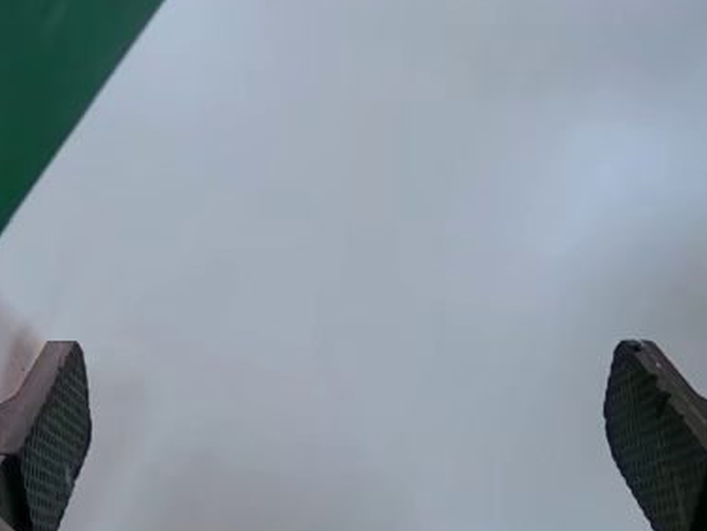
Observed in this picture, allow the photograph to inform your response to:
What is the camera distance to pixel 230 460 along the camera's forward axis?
0.424 metres

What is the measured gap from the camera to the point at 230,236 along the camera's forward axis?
1.528 feet

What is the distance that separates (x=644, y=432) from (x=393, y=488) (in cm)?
30.2

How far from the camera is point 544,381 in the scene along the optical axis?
47.0 cm

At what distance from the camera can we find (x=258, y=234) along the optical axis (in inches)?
18.47

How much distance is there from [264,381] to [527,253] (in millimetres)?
175

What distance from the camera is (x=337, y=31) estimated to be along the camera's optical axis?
1.730 feet

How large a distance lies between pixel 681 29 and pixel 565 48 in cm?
8.6

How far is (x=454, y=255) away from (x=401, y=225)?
0.116 feet

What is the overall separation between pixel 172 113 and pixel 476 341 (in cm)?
22.3

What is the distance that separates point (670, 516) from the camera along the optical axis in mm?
137

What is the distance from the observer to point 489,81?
53.5 centimetres

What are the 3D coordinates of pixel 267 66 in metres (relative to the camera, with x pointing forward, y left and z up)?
(0.510, 0.054, 0.122)

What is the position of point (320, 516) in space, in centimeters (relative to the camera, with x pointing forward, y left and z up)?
(42.3, 1.8, -13.2)

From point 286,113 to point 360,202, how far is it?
71 mm

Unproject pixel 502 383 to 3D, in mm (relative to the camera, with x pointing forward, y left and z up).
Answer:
(466, -83, -67)

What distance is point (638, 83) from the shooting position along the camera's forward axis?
21.81 inches

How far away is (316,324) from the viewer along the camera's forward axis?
457 mm
